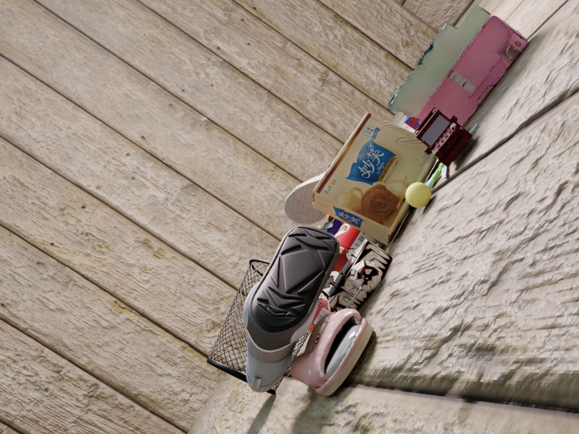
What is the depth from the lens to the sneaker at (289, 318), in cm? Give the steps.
Edge pixels: (325, 232), (249, 386)
Real size across the view ≈ 25.8 cm
Size in the image = √((325 - 249)² + (386 - 232)²) = 172 px
Focal length ≈ 590 px
Depth = focal length · real size / size in the image = 590 · 25.8 / 172 = 88.5 cm
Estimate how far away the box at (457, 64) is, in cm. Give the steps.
Edge pixels: (500, 18), (418, 121)
Real size across the view ≈ 23.0 cm
Size in the image = √((500 - 418)² + (121 - 18)²) = 132 px
Depth = focal length · real size / size in the image = 590 · 23.0 / 132 = 102.8 cm
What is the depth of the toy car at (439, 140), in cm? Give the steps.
Edge pixels: (424, 120), (462, 150)
Real size across the view ≈ 7.9 cm
Size in the image = √((462 - 424)² + (150 - 120)²) = 48 px
Depth = focal length · real size / size in the image = 590 · 7.9 / 48 = 97.1 cm
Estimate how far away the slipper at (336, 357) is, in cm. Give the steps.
Edge pixels: (357, 310), (308, 385)
Real size across the view ≈ 12.3 cm
Size in the image = √((357 - 308)² + (385 - 310)²) = 90 px
Depth = focal length · real size / size in the image = 590 · 12.3 / 90 = 80.6 cm
